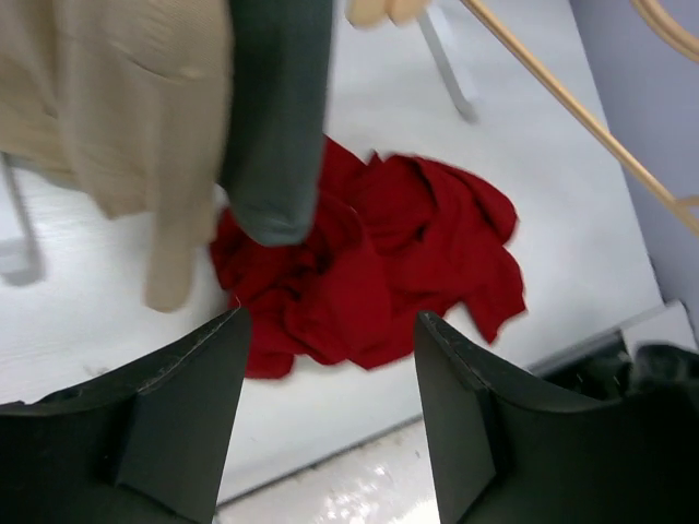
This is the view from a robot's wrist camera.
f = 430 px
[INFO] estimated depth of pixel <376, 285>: 40 cm
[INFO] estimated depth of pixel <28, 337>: 33 cm
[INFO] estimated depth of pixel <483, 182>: 47 cm
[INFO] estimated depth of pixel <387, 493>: 44 cm
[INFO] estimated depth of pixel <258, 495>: 39 cm
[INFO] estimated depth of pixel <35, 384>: 33 cm
